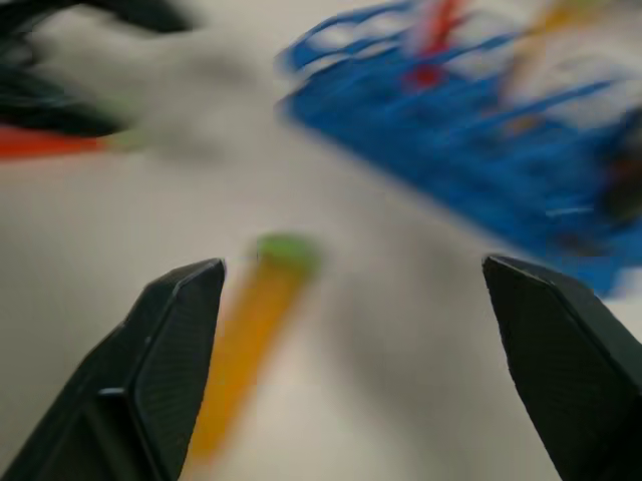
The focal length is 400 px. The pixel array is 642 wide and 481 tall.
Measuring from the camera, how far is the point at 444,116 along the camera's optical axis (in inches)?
9.11

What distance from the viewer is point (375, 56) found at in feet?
0.845

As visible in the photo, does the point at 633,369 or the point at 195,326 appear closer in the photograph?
the point at 633,369

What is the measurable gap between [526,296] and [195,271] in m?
0.068

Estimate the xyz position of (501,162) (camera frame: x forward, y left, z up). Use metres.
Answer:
(0.216, -0.101, 0.042)

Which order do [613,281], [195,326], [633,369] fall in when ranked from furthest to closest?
[613,281] → [195,326] → [633,369]

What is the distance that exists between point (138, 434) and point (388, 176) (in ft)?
0.752

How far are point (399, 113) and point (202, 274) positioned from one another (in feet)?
0.605

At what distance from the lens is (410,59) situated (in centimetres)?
25.6

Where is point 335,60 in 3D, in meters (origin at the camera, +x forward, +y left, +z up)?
(0.257, -0.013, 0.117)

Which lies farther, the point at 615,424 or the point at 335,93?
the point at 335,93

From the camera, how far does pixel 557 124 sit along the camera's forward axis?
9.15 inches

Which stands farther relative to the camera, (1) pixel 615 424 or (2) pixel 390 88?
(2) pixel 390 88

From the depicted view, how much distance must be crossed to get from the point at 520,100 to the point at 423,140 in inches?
2.74

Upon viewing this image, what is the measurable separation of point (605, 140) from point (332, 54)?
173mm

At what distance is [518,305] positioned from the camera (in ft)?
0.271

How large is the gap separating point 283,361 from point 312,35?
8.24 inches

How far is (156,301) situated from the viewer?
2.73 inches

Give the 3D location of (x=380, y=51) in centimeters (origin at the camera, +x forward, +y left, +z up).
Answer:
(26.1, -4.3, 12.5)

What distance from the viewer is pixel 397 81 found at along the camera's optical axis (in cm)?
24.5

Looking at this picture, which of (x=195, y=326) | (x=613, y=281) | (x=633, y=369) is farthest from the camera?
(x=613, y=281)

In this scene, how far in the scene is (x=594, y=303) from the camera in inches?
2.66

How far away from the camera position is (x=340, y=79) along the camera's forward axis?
24.7 centimetres
